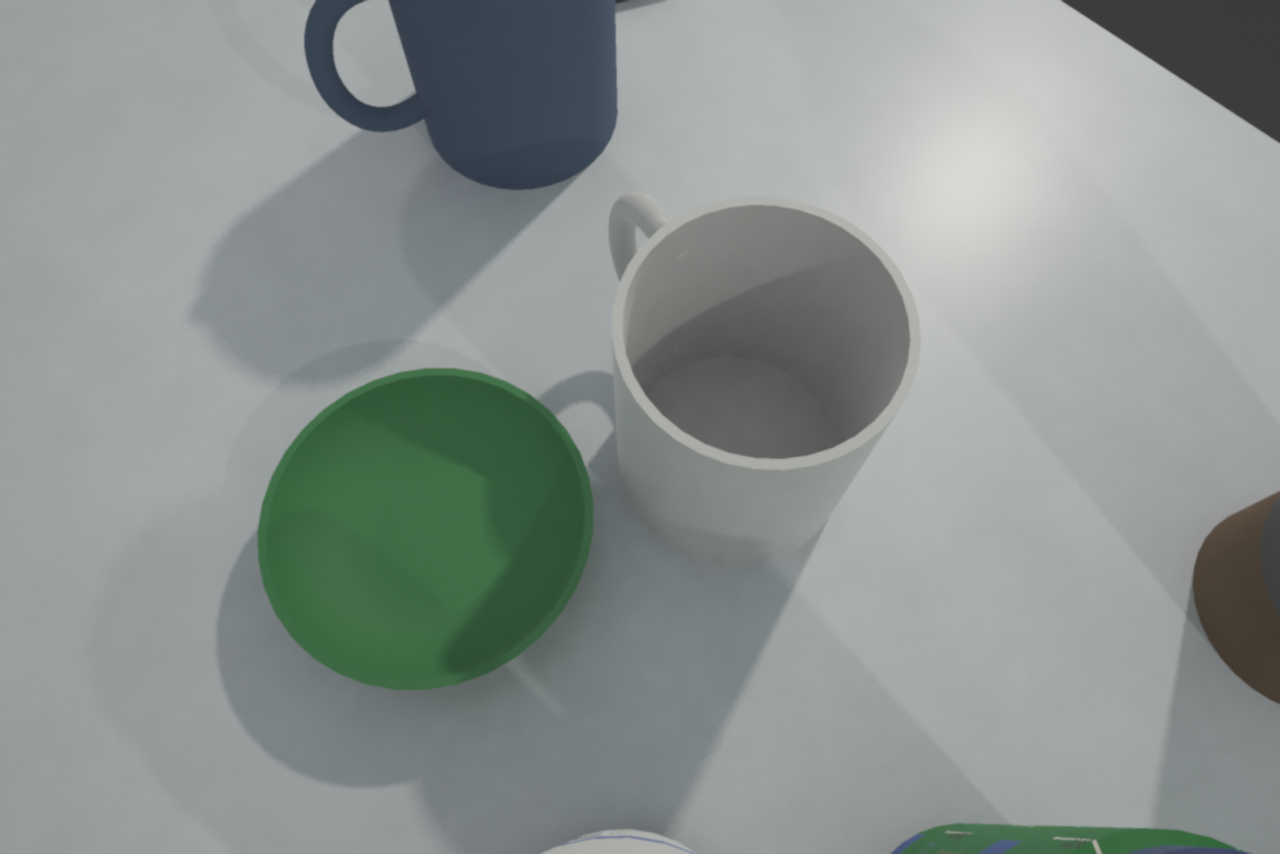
**Question:** How far away does the mug @ 491,83 sit from the point where this was shot?
A) 345 millimeters B) 650 millimeters
**Answer:** A

**Question:** Find the depth of the bowl @ 425,528.
A) 198 millimeters B) 341 millimeters
**Answer:** B

**Question:** depth from camera for the point at 185,626
A) 156 millimeters B) 331 millimeters C) 73 millimeters
**Answer:** B

